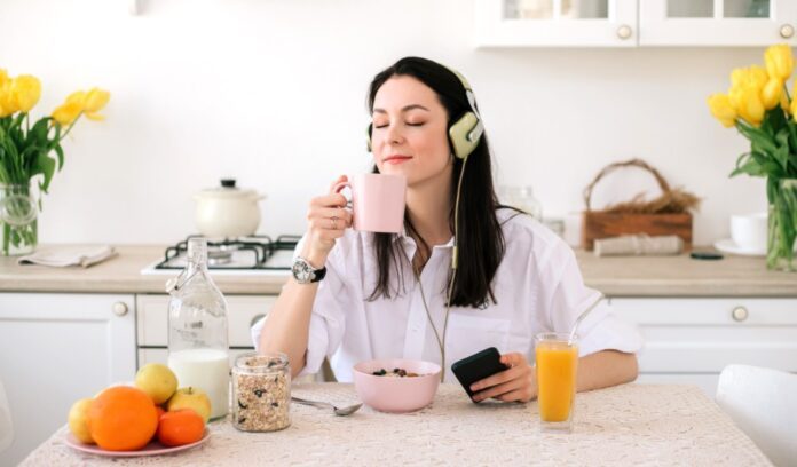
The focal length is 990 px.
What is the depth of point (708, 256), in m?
2.949
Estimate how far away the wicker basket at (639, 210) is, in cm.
308.0
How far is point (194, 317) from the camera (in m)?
1.473
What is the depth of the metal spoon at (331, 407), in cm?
146.5
